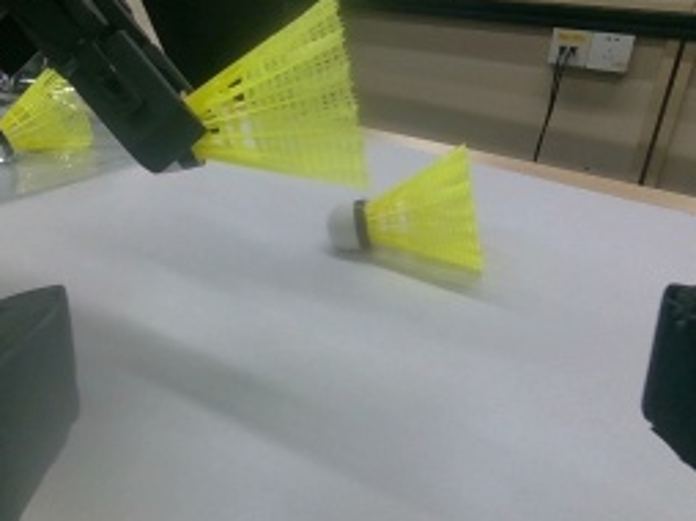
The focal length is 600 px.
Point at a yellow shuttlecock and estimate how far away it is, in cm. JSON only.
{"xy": [275, 111], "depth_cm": 18.5}
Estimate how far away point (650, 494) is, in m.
0.18
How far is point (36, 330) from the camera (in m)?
0.08
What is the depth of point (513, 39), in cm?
135.4
